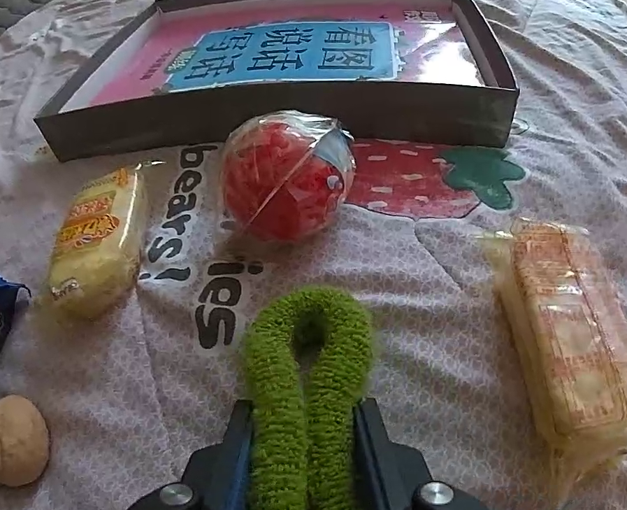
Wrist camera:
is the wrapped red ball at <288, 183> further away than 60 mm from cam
Yep
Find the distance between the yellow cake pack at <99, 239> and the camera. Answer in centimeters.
Approximately 15.9 cm.
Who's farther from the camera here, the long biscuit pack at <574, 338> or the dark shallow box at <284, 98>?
the dark shallow box
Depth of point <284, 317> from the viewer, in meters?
About 0.128 m.
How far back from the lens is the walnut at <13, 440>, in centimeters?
I'd estimate 11.3 cm.
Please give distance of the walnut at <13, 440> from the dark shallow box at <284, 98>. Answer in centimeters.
It's about 20.3 cm.
